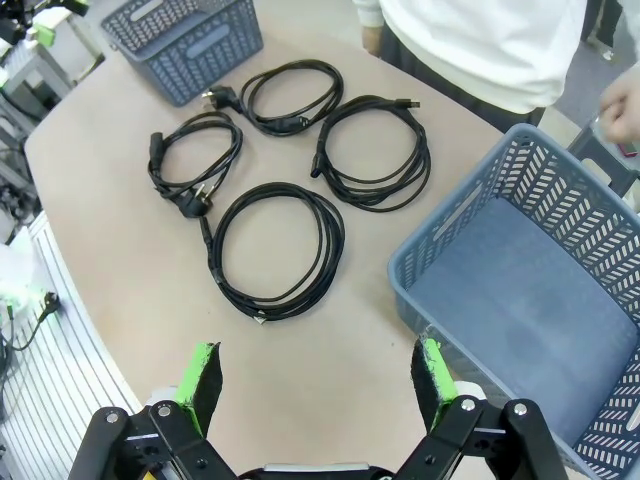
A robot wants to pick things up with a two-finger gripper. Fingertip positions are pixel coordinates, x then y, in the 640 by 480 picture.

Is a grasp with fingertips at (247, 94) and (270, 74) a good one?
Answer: No

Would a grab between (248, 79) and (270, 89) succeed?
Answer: Yes

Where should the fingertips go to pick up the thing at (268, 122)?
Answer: [[243, 129], [267, 114]]

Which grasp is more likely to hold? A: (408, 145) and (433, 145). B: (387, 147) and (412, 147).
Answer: A

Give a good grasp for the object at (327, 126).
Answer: [[408, 143], [432, 143]]

